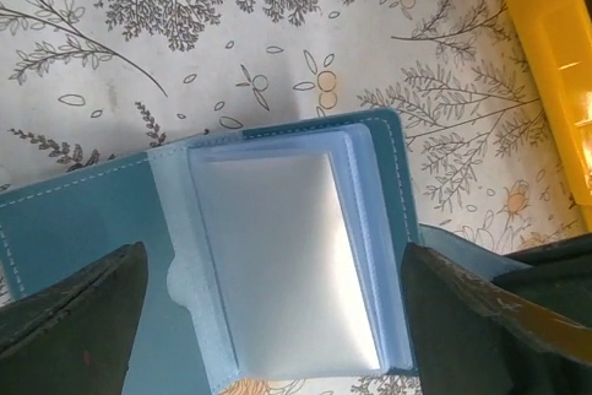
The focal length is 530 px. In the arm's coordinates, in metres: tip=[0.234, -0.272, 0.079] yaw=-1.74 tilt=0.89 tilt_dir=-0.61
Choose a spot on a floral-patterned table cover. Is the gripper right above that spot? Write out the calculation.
Floral-patterned table cover: pixel (16, 33)
Spot straight below the gripper: (205, 227)
Error right in the image ≈ -0.062 m
Error up in the image ≈ 0.068 m
Image right, in the arm's axes = (cos(yaw), sin(yaw)) = (cos(-1.74), sin(-1.74)) = (-0.168, -0.986)
Image up, in the arm's axes = (-sin(yaw), cos(yaw)) = (0.986, -0.168)
Move = error right · image right + error up · image up = -0.062 · (-0.168, -0.986) + 0.068 · (0.986, -0.168) = (0.077, 0.050) m
New position = tip + move = (0.234, -0.272) + (0.077, 0.050) = (0.311, -0.222) m
Distance to move = √(0.077² + 0.050²) = 0.092 m
Lined up (within 0.02 m)? 0.092 ≥ 0.02, so no
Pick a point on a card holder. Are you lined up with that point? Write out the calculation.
Card holder: pixel (283, 198)
Spot straight below the gripper: (205, 227)
Error right in the image ≈ 0.019 m
Error up in the image ≈ 0.012 m
Image right, in the arm's axes = (cos(yaw), sin(yaw)) = (cos(-1.74), sin(-1.74)) = (-0.168, -0.986)
Image up, in the arm's axes = (-sin(yaw), cos(yaw)) = (0.986, -0.168)
Move = error right · image right + error up · image up = 0.019 · (-0.168, -0.986) + 0.012 · (0.986, -0.168) = (0.009, -0.021) m
New position = tip + move = (0.234, -0.272) + (0.009, -0.021) = (0.243, -0.293) m
Distance to move = √(0.009² + (-0.021)²) = 0.023 m
Lined up (within 0.02 m)? 0.023 ≥ 0.02, so no
